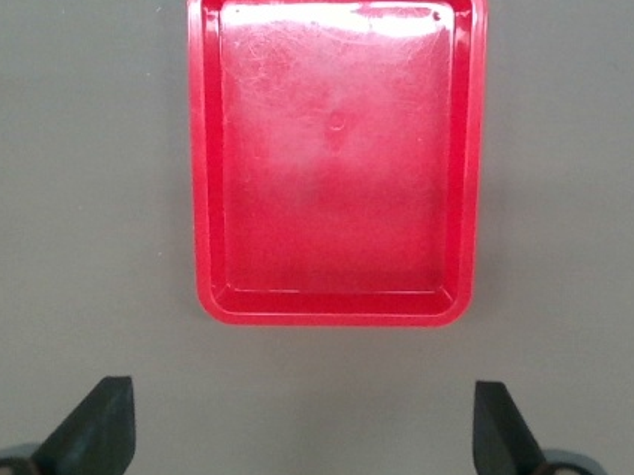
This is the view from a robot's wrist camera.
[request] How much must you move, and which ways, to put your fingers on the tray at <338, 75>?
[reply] right by 0.6 cm, then up by 11.6 cm, then forward by 39.5 cm
